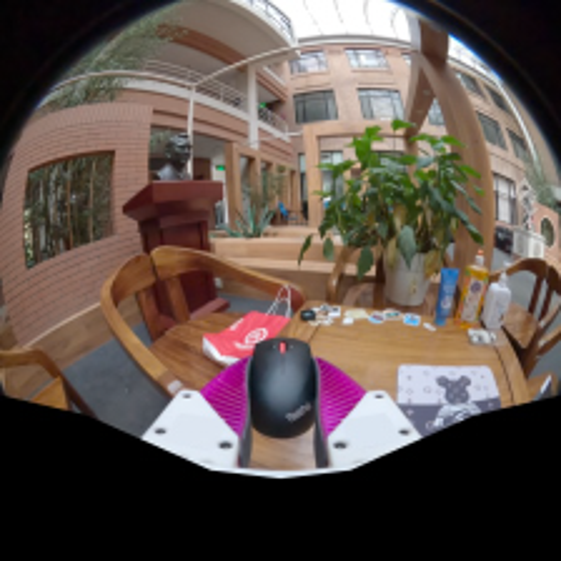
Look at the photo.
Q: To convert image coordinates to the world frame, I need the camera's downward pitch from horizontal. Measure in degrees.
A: 19°
